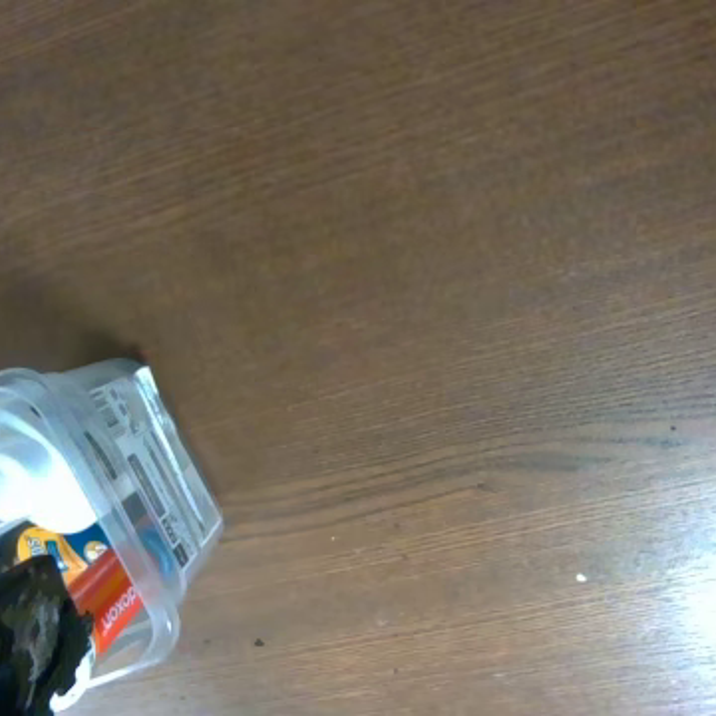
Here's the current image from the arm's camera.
Query: The container at column 48, row 448 — how far ahead of the fingertips along the approach axis?
(A) 83.2 cm (B) 24.9 cm (C) 13.6 cm (D) 45.5 cm
Result: (C)
Query: Work out how far left or right the container at column 48, row 448 is from the claw.
(A) right: 12.6 cm (B) left: 12.6 cm
Result: (B)
